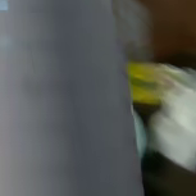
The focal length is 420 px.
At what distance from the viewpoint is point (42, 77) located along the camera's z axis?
0.070 m

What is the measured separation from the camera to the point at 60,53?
0.073 meters

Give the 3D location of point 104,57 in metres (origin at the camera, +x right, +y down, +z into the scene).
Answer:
(0.001, -0.008, 0.084)

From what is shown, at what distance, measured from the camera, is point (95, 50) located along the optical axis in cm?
8.1

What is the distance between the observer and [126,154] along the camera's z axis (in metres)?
0.086

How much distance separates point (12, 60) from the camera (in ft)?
0.221

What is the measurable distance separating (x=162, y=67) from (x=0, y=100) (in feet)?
1.545

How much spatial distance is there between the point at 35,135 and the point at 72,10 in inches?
0.94

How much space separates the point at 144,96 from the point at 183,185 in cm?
11.9

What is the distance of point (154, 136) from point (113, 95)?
1.466 ft

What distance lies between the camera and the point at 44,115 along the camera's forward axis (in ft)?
0.229

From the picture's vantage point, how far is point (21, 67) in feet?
0.224

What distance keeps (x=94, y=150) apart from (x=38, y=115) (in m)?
0.013

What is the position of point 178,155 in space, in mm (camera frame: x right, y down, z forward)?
(84, 62, 503)

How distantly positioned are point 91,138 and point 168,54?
53.0cm

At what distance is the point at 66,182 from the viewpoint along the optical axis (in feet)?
0.230

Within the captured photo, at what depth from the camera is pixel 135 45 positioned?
54.0 cm

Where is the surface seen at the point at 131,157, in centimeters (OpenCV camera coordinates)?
(0.6, 1.2, 8.9)
